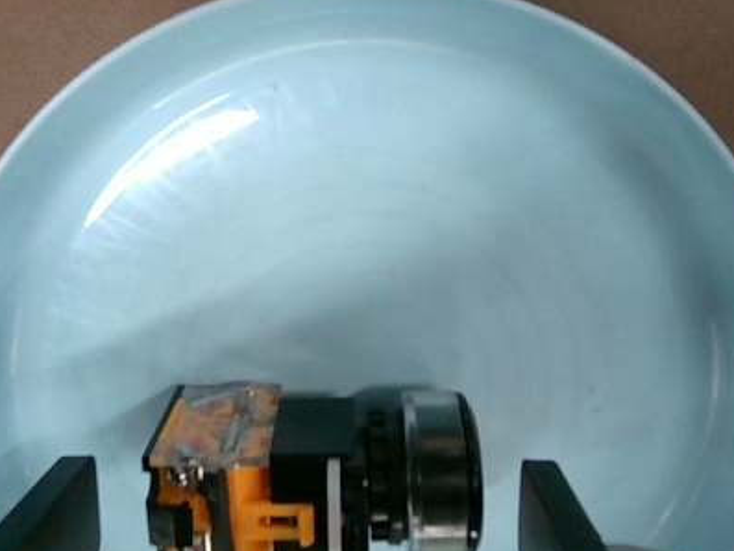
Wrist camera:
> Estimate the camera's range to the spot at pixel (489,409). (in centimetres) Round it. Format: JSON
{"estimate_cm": 17}
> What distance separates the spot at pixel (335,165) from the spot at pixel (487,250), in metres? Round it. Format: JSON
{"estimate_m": 0.04}
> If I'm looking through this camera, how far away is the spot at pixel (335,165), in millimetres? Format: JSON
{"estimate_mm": 153}
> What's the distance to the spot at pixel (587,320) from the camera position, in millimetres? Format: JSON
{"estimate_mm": 165}
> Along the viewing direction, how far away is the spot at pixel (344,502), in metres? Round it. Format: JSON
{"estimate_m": 0.14}
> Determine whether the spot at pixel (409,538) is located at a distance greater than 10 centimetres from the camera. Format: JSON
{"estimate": true}
